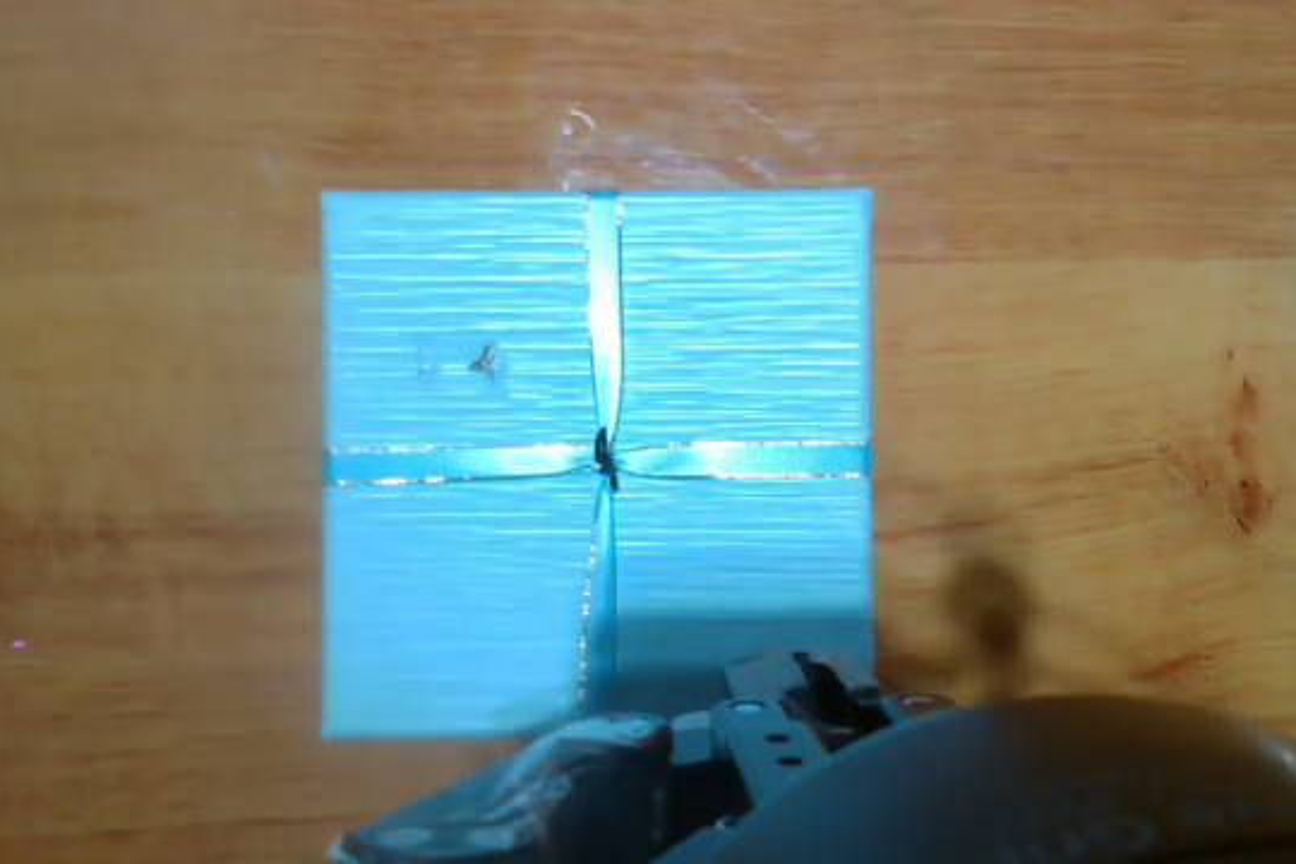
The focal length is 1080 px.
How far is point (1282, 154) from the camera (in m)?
0.367
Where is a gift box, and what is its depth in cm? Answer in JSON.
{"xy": [598, 457], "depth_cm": 29.3}
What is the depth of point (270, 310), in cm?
37.4
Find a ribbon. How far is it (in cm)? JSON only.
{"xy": [682, 459], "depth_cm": 29.4}
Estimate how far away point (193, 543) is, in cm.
37.4
